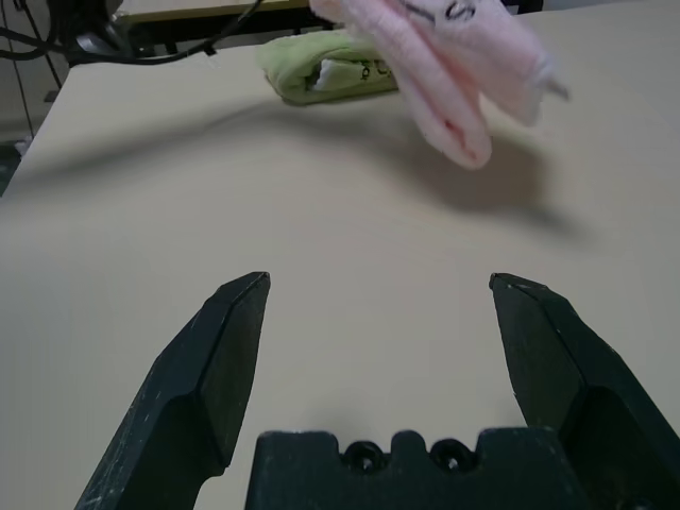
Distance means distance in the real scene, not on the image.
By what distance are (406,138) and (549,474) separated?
34.5 centimetres

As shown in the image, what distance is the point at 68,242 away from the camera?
0.252 metres

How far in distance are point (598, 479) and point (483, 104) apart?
434 millimetres

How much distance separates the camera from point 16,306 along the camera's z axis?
0.210 m

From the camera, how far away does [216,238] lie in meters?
0.256

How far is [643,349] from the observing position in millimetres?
192

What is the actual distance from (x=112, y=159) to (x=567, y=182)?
1.188 ft

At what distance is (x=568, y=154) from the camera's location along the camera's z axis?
1.156 ft

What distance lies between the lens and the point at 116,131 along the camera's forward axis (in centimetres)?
38.8

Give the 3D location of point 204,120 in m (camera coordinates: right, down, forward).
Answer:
(-0.130, -0.133, 0.408)

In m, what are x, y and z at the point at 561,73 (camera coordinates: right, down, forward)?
(0.292, -0.236, 0.536)

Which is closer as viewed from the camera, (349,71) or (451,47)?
(451,47)

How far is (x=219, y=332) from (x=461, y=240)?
19.1 cm

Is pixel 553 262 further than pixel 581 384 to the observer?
Yes

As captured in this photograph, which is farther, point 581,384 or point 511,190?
point 511,190

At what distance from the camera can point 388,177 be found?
31.3cm

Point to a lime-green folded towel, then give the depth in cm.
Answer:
(329, 66), 43.7 cm

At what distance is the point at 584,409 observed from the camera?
78 millimetres
